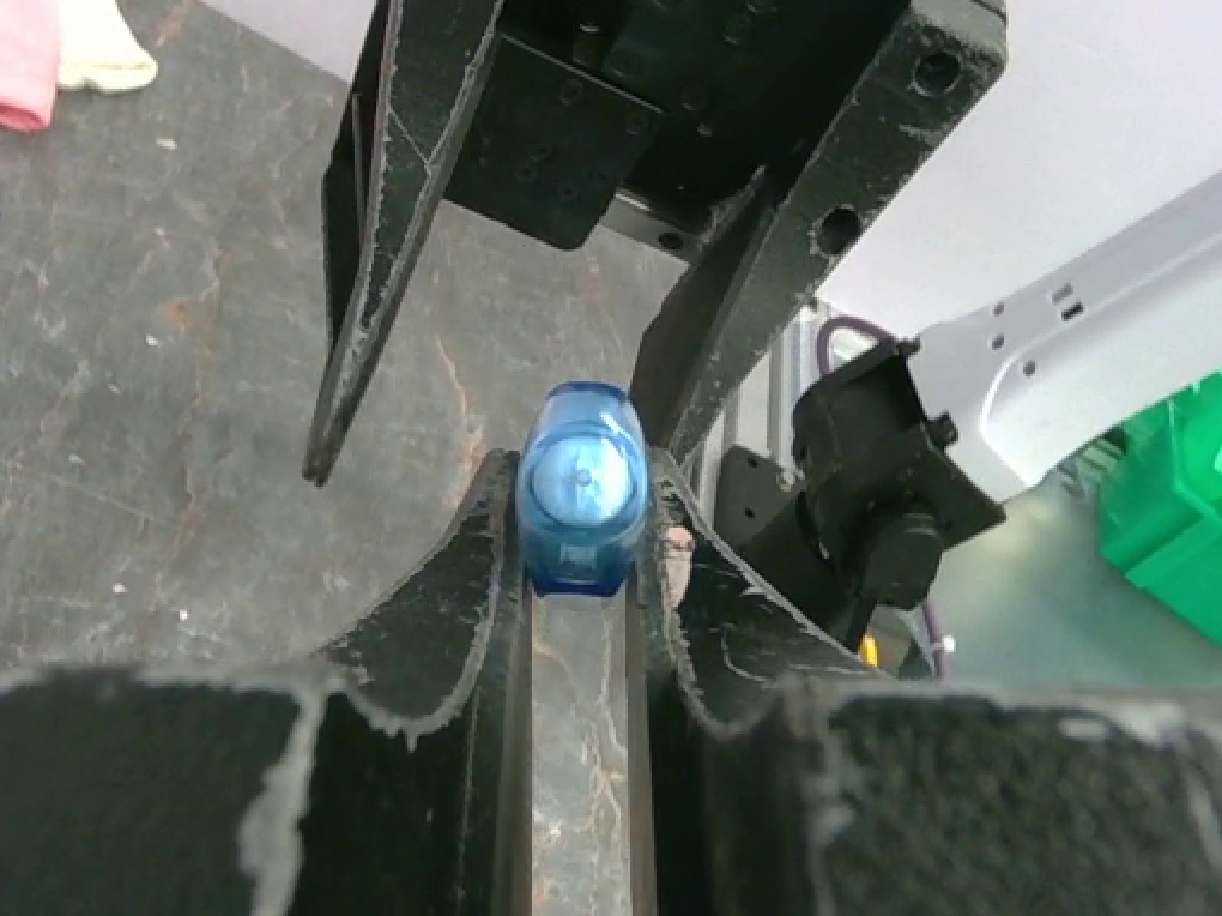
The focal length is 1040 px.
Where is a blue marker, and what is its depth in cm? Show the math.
Location: (585, 485)
Endpoints: (583, 382), (583, 593)
Span in the image = 593 - 382 = 211 px
Actual span: about 2.3 cm
Depth = focal length * actual span / span in the image = 1040 * 2.3 / 211 = 11.3 cm
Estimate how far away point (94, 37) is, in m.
0.543
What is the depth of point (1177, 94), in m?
0.640
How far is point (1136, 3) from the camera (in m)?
0.611
